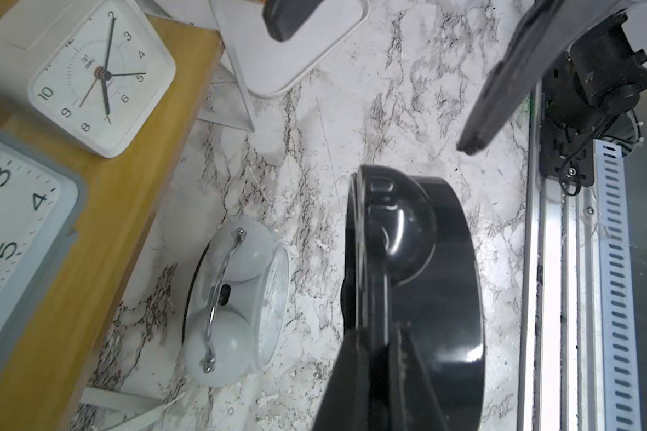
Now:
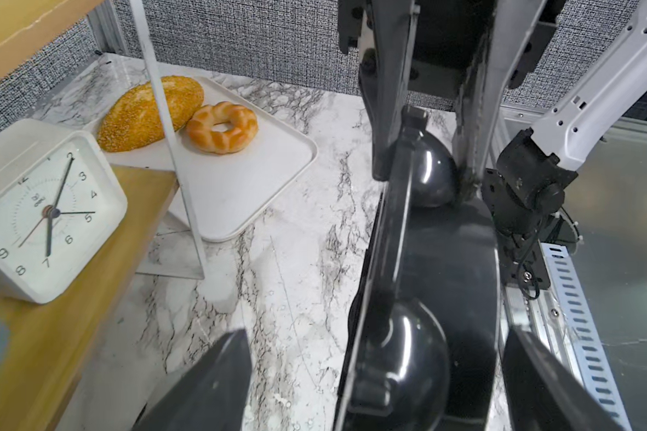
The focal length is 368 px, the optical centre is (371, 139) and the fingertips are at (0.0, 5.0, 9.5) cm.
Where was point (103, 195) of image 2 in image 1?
[151, 55]
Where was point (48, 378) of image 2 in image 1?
[126, 219]
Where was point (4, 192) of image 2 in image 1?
[54, 55]
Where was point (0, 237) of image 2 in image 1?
[60, 98]
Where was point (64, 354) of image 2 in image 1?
[138, 195]
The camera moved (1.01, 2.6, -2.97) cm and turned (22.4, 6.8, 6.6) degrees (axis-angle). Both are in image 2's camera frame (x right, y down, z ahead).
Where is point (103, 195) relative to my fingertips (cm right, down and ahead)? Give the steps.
Match in image 1: (151, 55)
Lens distortion: small, but non-square pixels can throw off triangulation
Depth ≈ 26.9 cm
Right of the camera ≈ -19.7 cm
Down from the camera ≈ 3.8 cm
From the fingertips = (right, down, depth) - fingertips = (-19.7, 3.8, 26.9) - (0.0, 5.0, 9.5) = (-19.7, -1.2, 17.4) cm
Would closing now pinch that exact spot? no
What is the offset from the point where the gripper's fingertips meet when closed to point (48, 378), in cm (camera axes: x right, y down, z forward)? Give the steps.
Match in image 1: (126, 219)
Lens distortion: small, but non-square pixels can throw off triangulation
Depth ≈ 21.4 cm
Right of the camera ≈ -18.9 cm
Down from the camera ≈ 13.0 cm
From the fingertips = (right, down, depth) - fingertips = (-18.9, 13.0, 21.4) - (0.0, 5.0, 9.5) = (-18.9, 8.0, 11.9) cm
Would closing now pinch that exact spot? no
